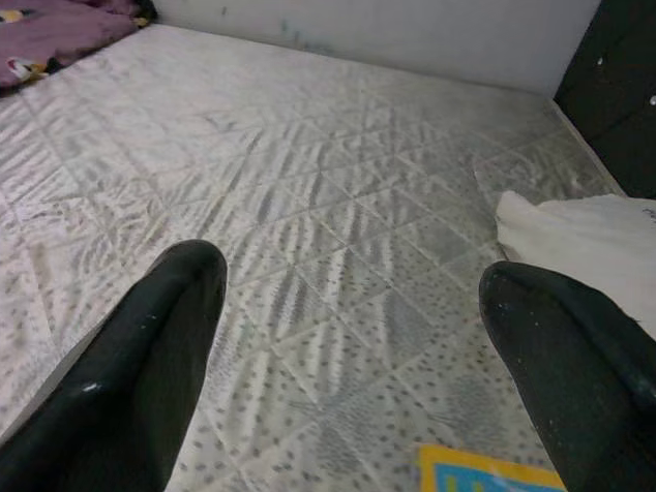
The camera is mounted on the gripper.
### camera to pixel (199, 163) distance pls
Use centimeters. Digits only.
74.3

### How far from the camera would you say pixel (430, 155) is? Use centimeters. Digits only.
89.2

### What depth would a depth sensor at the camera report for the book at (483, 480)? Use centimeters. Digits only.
40.7

